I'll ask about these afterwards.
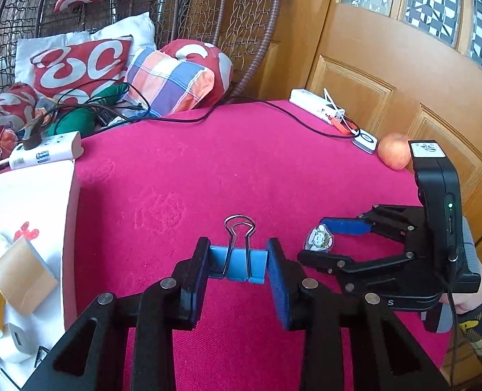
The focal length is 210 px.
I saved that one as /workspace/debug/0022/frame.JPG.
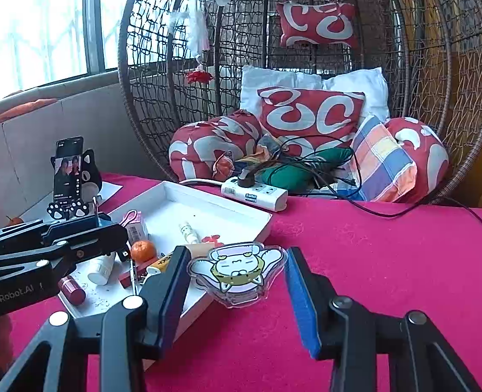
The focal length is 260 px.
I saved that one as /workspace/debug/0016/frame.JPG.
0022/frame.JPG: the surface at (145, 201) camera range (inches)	8.3
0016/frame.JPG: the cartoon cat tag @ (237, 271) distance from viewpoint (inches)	4.3
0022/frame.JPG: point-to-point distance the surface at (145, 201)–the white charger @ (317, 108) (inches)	18.6
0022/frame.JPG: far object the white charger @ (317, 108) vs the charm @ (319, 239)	white charger
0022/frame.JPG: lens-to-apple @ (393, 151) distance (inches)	14.0
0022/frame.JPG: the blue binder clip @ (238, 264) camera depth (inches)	4.3
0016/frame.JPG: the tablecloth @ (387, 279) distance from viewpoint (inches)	12.2
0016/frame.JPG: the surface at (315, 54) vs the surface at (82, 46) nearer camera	surface at (82, 46)
